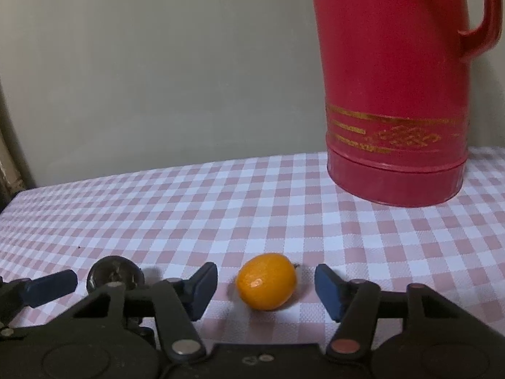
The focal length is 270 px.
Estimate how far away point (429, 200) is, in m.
0.199
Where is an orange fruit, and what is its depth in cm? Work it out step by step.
Pixel: (267, 287)
Endpoints: (248, 260), (286, 302)
Span in the image = sqrt((286 - 248)^2 + (302 - 260)^2) = 57 px
Real span ≈ 3.2 cm
Depth = focal length * real span / span in the image = 270 * 3.2 / 57 = 15.2 cm
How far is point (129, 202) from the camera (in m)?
0.291
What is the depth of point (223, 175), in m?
0.304
